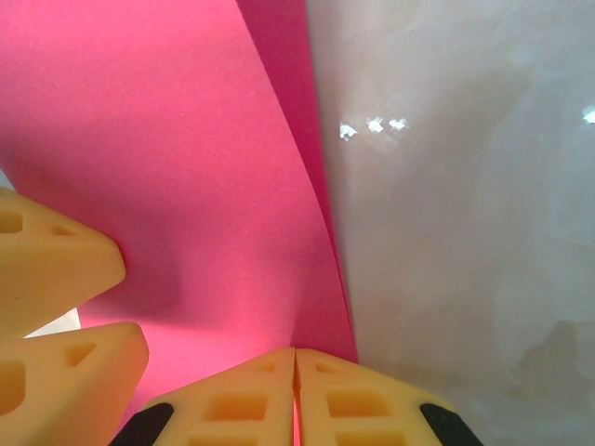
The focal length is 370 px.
Operator question: how far should I jog the arm left/right and up/down to center on the sheet @ (x=167, y=139)? Answer in a sentence.

Go 31 millimeters to the left and 54 millimeters up.

How far past the fingertips, in the pointing direction, is the sheet @ (x=167, y=139)? Tell me briefly.

16 millimeters along the approach axis.

